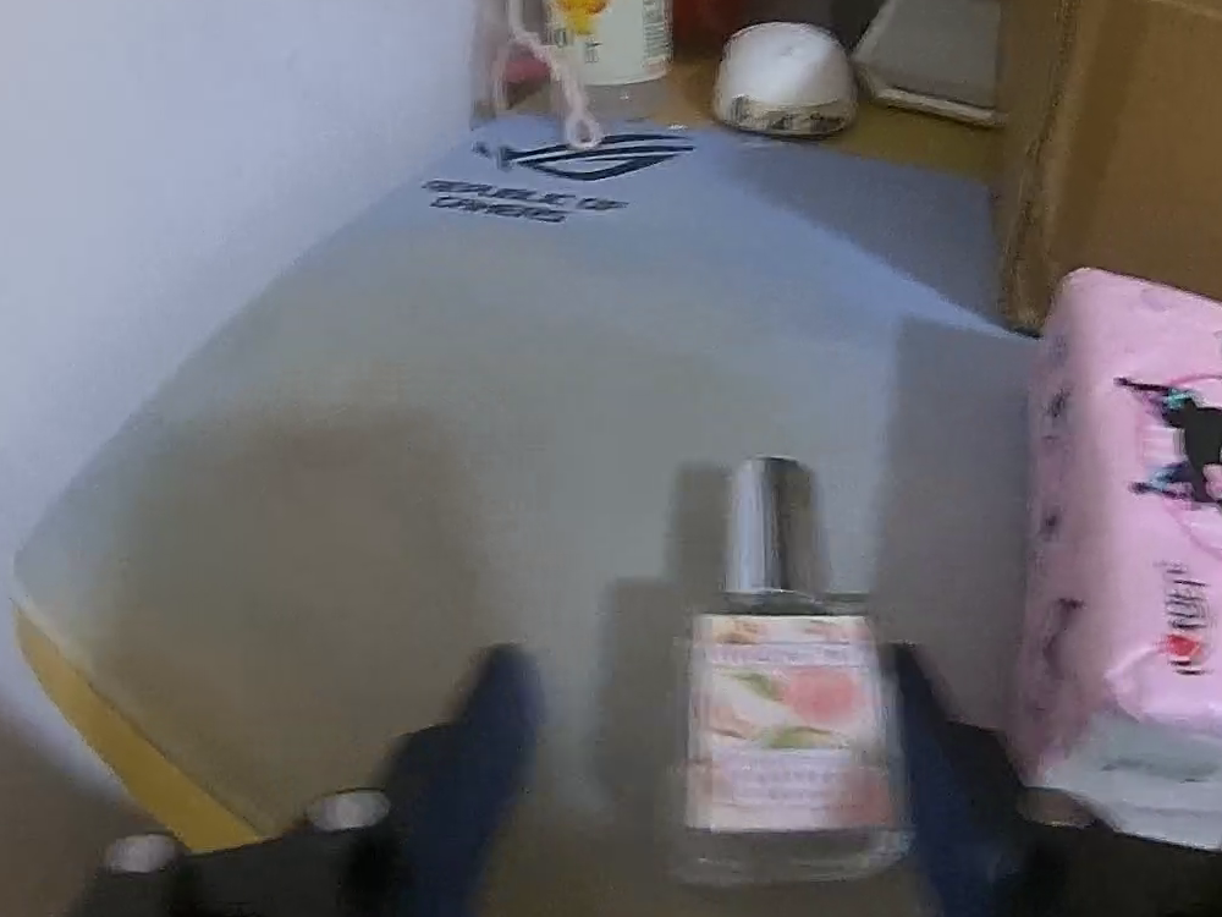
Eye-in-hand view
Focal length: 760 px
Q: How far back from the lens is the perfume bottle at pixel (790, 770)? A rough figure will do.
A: 10 centimetres
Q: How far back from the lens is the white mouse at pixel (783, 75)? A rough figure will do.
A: 29 centimetres
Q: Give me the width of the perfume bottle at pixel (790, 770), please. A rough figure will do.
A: 3 centimetres
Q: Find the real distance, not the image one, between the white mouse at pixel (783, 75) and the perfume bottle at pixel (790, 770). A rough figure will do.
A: 29 centimetres
